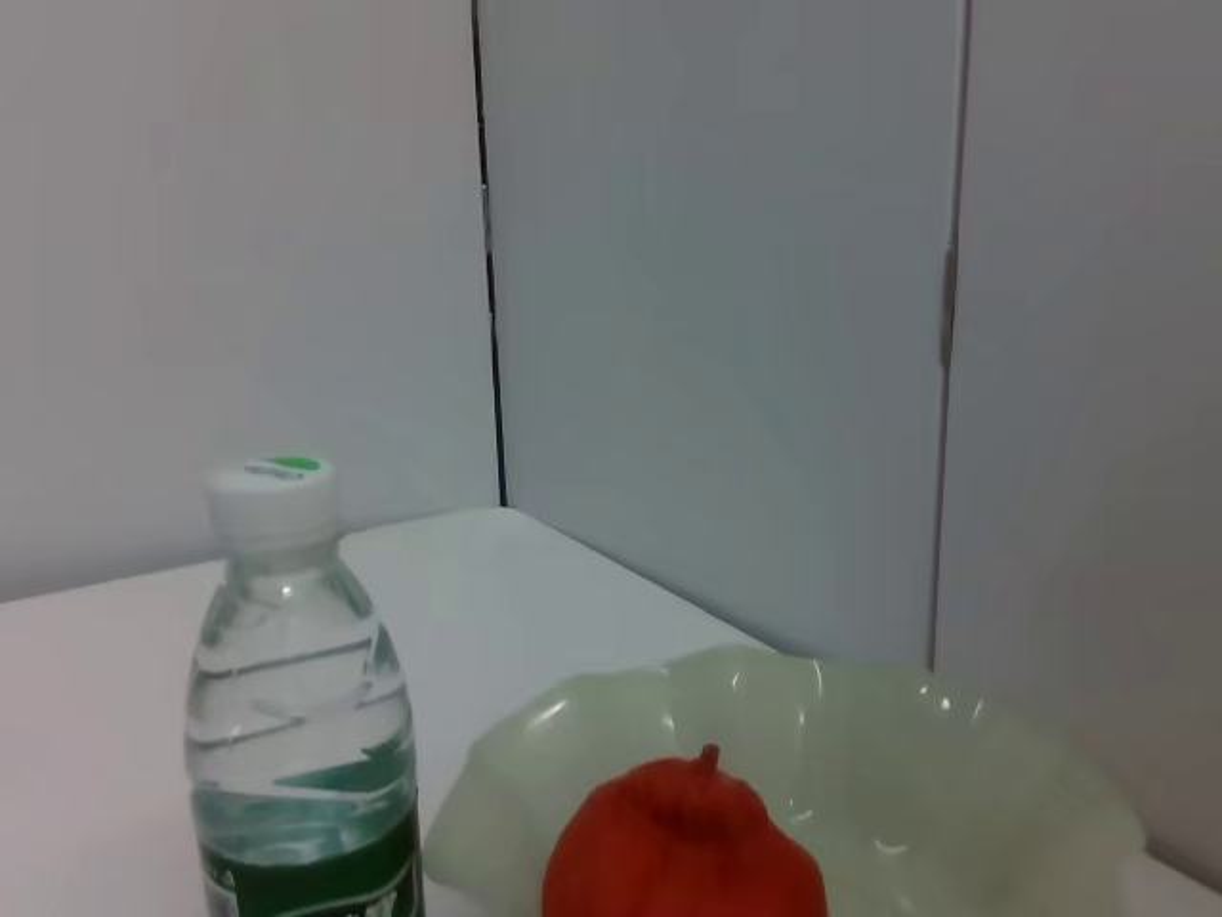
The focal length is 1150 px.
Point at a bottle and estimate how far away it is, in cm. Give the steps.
Location: (298, 711)
Edge pixels: (190, 695), (404, 684)
Apparent size = √((404 − 190)² + (695 − 684)²) = 214 px
Real size ≈ 5.5 cm
Depth = focal length × real size / apparent size = 1150 × 5.5 / 214 = 29.6 cm
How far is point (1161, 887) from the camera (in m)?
0.416
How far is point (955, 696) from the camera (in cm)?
42.9
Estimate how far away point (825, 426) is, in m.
0.555
